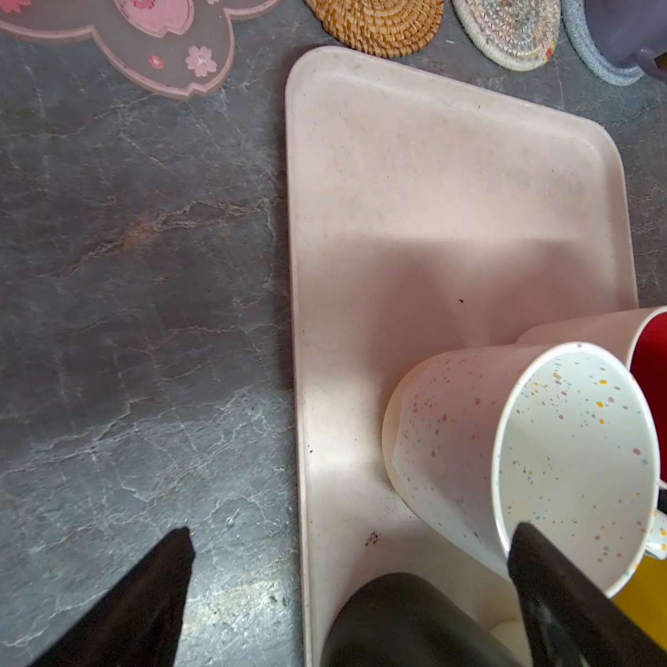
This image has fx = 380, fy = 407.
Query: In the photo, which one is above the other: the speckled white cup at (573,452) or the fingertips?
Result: The speckled white cup at (573,452) appears above the fingertips in the photo.
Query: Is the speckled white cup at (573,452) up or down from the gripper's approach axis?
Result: It's down.
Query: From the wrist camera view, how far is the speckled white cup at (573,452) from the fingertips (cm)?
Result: Around 13.9 cm to the speckled white cup.
